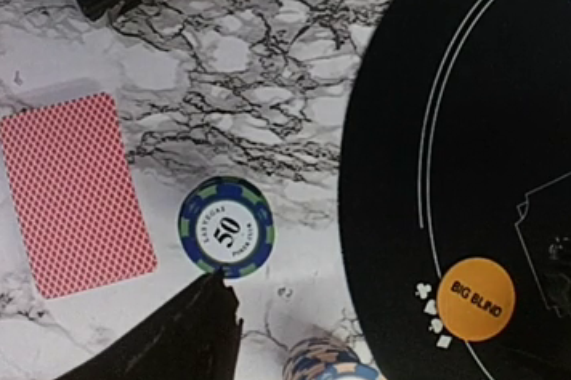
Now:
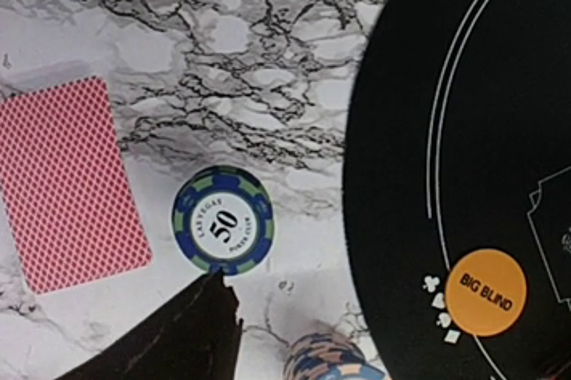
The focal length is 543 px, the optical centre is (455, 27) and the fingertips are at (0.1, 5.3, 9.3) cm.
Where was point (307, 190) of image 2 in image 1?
[304, 201]
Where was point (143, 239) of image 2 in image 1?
[149, 247]
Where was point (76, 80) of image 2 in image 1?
[85, 97]
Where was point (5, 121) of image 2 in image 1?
[17, 134]
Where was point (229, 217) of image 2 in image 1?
[232, 223]
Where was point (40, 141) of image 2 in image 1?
[51, 154]
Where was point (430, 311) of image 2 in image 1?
[423, 317]
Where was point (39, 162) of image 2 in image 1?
[50, 173]
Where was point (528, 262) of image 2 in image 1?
[516, 270]
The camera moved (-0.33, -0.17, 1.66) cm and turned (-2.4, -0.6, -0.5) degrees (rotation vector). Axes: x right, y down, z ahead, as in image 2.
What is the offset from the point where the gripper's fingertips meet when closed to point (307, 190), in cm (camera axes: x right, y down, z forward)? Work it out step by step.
Same point in image 1: (304, 201)
Lens distortion: too large to triangulate
Depth ≈ 25.5 cm
Right of the camera ≈ -7.4 cm
Down from the camera ≈ 8.1 cm
From the fingertips = (right, down, depth) - fingertips = (-7.4, 8.1, 25.5) - (0.1, 5.3, 9.3) = (-7.5, 2.8, 16.2) cm
Between the fingers? no
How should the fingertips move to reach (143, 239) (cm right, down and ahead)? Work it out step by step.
Same point in image 1: (149, 247)
Lens distortion: too large to triangulate
Depth ≈ 19.9 cm
Right of the camera ≈ -13.7 cm
Down from the camera ≈ 9.4 cm
From the fingertips = (right, down, depth) - fingertips = (-13.7, 9.4, 19.9) - (0.1, 5.3, 9.3) = (-13.8, 4.1, 10.6) cm
Between the fingers? no
